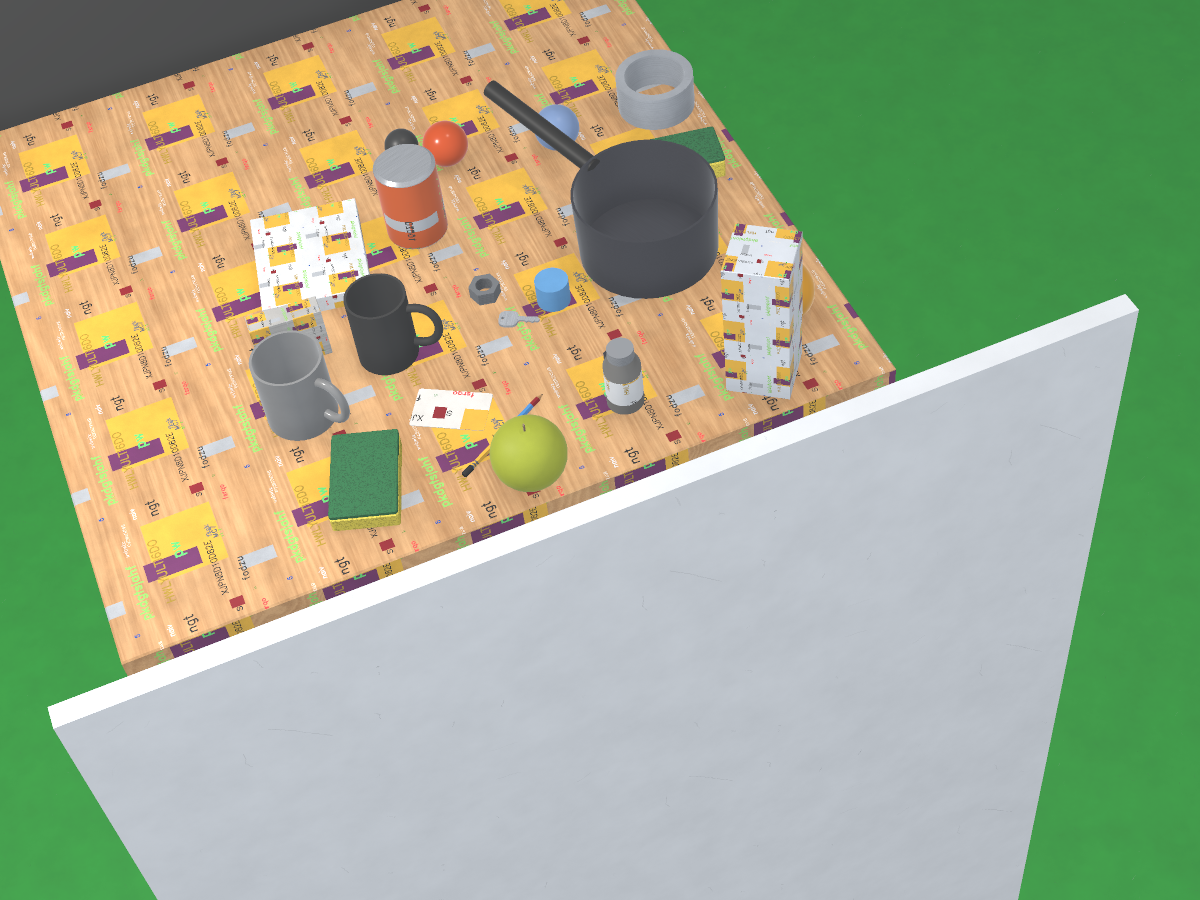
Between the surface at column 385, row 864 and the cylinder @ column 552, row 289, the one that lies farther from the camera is the cylinder @ column 552, row 289.
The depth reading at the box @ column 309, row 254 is 225 cm.
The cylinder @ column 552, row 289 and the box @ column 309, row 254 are 31 cm apart.
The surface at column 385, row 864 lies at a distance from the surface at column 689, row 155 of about 93 cm.
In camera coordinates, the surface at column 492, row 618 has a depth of 150 cm.
